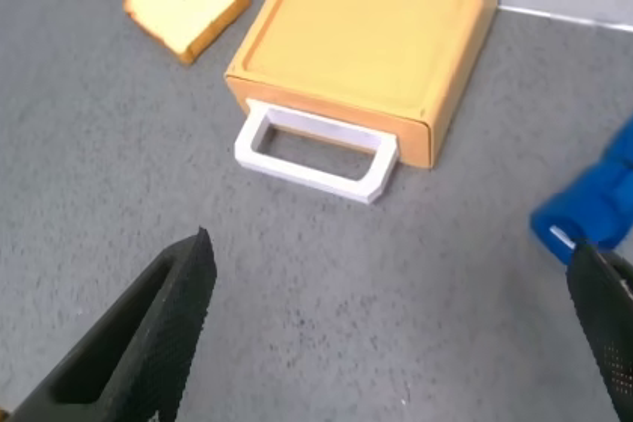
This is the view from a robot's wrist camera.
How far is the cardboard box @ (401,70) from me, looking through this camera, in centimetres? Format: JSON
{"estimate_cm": 41.4}
